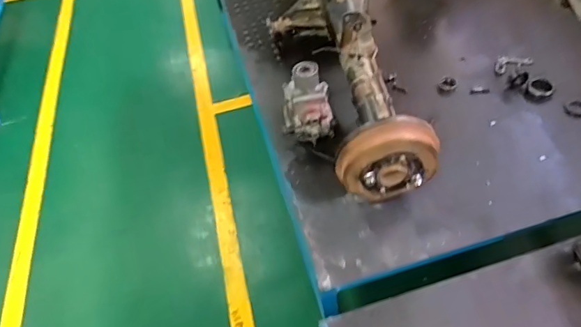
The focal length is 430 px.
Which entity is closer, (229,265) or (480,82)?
(480,82)

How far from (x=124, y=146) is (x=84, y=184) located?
11.97 inches

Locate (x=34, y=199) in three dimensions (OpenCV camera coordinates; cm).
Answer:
(-124.3, 17.5, 204.8)

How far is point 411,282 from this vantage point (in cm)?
168.0

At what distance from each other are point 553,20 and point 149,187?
1.871m

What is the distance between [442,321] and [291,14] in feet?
3.472

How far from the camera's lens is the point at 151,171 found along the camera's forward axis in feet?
7.235

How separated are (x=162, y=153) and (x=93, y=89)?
794 mm

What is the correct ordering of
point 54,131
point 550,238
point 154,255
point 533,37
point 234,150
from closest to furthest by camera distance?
point 533,37
point 550,238
point 154,255
point 234,150
point 54,131

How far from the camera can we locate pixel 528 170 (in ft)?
3.580

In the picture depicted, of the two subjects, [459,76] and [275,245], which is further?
[275,245]

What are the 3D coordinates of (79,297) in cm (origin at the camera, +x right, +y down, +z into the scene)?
(-92.0, 58.4, 182.0)

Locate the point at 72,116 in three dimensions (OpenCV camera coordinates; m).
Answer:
(-1.266, -0.266, 2.468)

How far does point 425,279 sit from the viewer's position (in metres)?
1.682

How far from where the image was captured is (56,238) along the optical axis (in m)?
1.942

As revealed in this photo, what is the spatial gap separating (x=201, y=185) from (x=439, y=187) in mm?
1286

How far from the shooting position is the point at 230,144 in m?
2.176

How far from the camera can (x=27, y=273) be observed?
183.5cm

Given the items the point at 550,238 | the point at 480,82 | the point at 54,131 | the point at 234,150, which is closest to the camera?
the point at 480,82

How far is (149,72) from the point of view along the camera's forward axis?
2777 mm

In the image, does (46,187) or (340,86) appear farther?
(46,187)

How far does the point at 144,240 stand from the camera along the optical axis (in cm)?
196.7

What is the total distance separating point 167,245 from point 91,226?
389 millimetres
